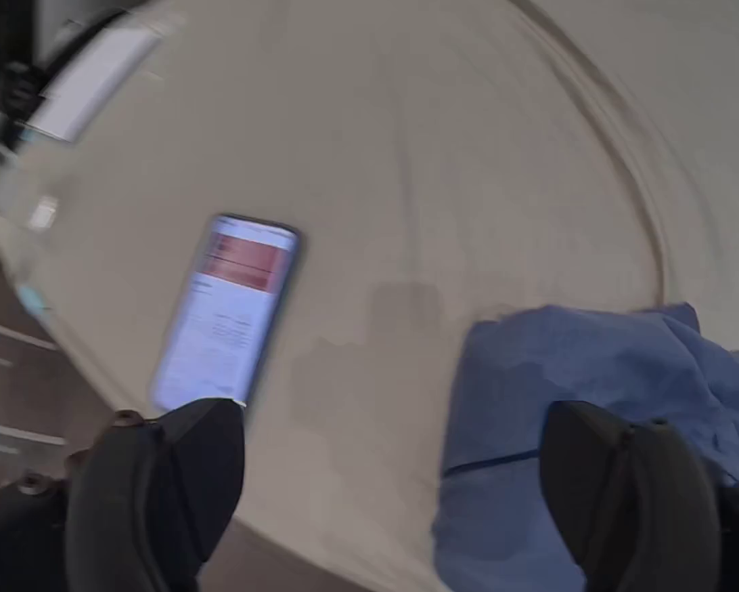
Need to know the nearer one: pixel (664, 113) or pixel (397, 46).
pixel (664, 113)

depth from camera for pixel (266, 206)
31.2 cm

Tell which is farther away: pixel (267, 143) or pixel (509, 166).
pixel (267, 143)

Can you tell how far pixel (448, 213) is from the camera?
28.2 cm

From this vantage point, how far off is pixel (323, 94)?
34.3 cm

